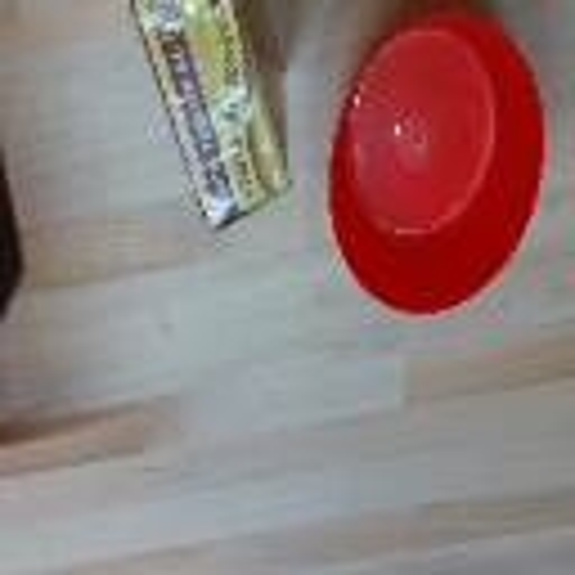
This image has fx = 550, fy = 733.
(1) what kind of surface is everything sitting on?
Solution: a light wooden surface
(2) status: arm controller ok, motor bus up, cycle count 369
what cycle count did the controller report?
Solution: The controller reported a cycle count of 369.
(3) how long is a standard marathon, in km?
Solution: A standard marathon is about 42.2 km long.
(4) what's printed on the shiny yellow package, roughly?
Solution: lettering, some on a brown band
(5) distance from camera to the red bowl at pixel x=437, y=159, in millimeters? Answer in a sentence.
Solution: The distance from the camera to the red bowl at pixel x=437, y=159 is 316 mm.
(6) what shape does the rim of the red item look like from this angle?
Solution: It looks oval from this angle.
